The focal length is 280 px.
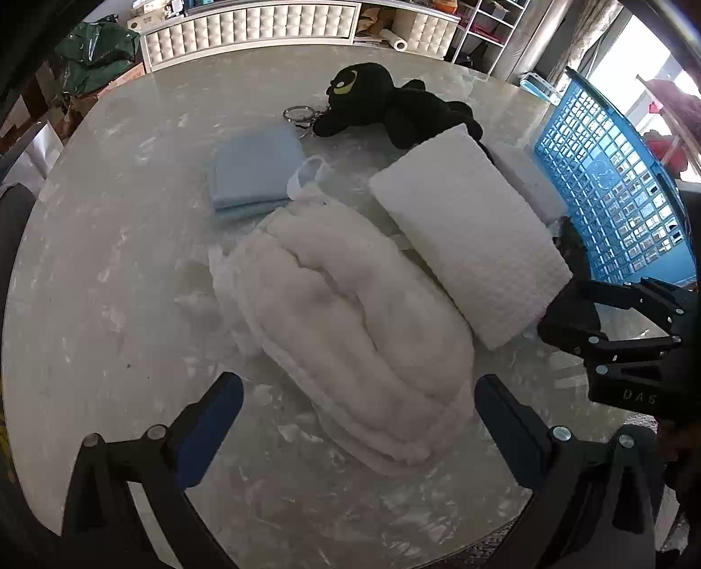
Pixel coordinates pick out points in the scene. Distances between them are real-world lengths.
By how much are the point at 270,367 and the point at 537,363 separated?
6.75 inches

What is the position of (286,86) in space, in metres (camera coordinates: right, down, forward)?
(-0.069, -0.212, 0.230)

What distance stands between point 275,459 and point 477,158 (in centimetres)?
19.2

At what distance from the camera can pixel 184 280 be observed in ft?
0.450

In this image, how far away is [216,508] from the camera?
0.297ft

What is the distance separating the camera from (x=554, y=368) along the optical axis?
15.1 cm

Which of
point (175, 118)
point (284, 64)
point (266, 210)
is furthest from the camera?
point (284, 64)

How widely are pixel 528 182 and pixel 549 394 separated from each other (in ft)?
0.605

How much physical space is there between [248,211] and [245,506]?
16.9 centimetres

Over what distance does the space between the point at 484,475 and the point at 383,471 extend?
64 mm

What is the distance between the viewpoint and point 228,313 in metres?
0.135

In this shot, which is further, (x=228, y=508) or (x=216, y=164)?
(x=216, y=164)

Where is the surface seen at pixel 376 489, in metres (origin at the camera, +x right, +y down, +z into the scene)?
(0.013, 0.103, 0.109)

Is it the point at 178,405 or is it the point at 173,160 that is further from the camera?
the point at 173,160

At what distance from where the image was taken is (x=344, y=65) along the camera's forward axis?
269mm

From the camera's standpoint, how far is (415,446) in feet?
0.376

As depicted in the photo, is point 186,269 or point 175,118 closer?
point 186,269

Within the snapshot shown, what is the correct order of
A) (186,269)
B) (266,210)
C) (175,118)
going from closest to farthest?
1. (186,269)
2. (266,210)
3. (175,118)

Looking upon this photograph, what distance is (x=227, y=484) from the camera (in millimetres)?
98

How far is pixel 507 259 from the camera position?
0.121m

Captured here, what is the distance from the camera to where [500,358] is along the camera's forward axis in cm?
14.9

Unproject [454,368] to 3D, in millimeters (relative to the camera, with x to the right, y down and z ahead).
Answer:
(48, 39, 116)

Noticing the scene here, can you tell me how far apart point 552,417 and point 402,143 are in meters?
0.227
